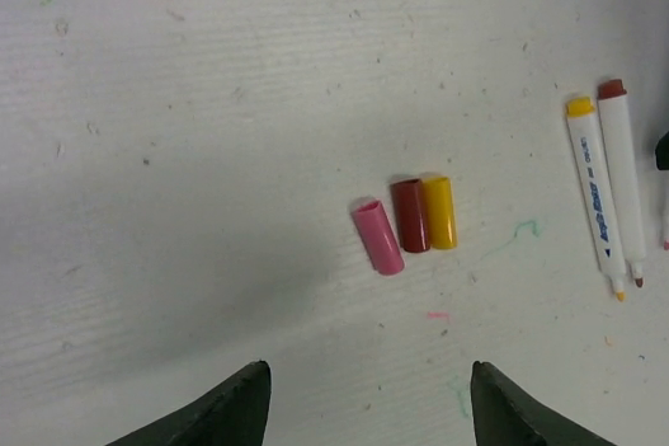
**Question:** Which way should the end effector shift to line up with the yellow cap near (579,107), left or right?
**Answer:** Right.

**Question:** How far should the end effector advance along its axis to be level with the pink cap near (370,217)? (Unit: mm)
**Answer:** 75 mm.

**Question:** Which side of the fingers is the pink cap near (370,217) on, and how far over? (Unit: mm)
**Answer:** Left by 6 mm.

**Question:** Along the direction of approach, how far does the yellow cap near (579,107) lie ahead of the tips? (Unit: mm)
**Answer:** 133 mm.

